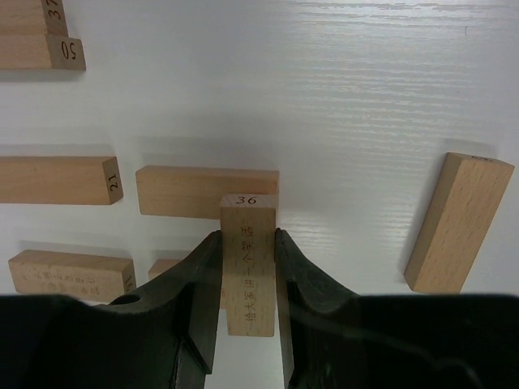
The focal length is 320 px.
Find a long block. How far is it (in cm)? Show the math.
Location: (31, 180)
Edges: (61, 157), (61, 203)
Size in pixels = 203 − 157 = 46 px
Real size ≈ 2.6 cm
Depth = focal length × real size / size in pixels = 320 × 2.6 / 46 = 18.1 cm
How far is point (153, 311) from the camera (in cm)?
5.9
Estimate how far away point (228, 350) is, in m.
0.219
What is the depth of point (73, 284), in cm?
19.7
